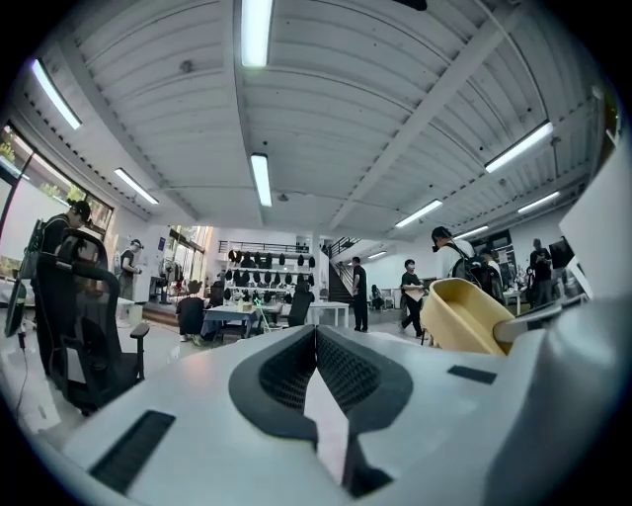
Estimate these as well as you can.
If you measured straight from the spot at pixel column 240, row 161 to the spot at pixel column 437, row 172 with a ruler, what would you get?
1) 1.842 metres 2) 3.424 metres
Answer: 2) 3.424 metres
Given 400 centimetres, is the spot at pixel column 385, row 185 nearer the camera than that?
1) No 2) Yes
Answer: 2) Yes
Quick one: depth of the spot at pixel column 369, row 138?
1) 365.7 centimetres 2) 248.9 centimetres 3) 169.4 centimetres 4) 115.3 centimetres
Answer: 3) 169.4 centimetres
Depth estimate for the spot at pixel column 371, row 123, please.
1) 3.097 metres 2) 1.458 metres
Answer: 2) 1.458 metres
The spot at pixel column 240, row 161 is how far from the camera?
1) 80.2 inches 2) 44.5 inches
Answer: 1) 80.2 inches
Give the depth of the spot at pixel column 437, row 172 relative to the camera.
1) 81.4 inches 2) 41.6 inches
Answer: 1) 81.4 inches
